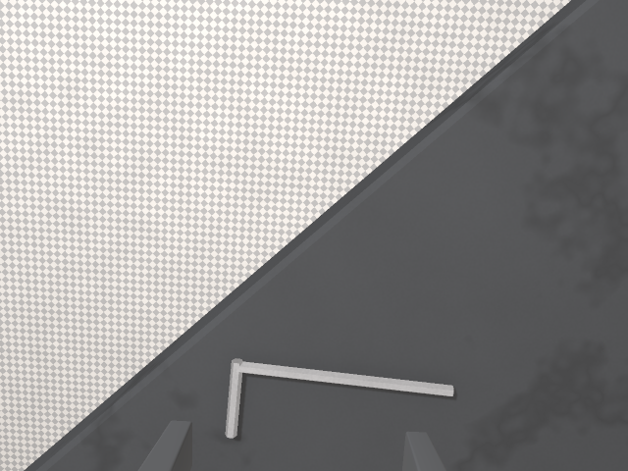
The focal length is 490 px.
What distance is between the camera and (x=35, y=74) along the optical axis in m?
0.959

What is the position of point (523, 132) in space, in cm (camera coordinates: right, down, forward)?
(5.8, -2.8, 13.5)

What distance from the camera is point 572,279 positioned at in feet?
0.465

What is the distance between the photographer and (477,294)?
143 mm

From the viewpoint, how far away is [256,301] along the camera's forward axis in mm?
145

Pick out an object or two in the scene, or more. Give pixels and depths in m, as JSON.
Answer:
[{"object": "hex key", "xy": [318, 377], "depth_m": 0.146}]

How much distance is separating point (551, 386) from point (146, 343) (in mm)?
1025

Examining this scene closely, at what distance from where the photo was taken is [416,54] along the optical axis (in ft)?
3.075

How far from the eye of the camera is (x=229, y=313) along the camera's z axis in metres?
0.146

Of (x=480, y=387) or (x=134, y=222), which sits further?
(x=134, y=222)

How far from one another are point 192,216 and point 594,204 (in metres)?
0.927

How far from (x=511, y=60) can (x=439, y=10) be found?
2.909ft

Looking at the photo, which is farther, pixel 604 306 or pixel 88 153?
pixel 88 153

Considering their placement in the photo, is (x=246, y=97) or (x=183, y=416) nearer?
(x=183, y=416)

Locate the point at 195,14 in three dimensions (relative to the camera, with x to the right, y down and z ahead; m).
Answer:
(-0.226, -0.423, 0.933)

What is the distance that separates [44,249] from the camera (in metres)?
1.023

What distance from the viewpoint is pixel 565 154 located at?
0.135 meters

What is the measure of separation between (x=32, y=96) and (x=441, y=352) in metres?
1.061
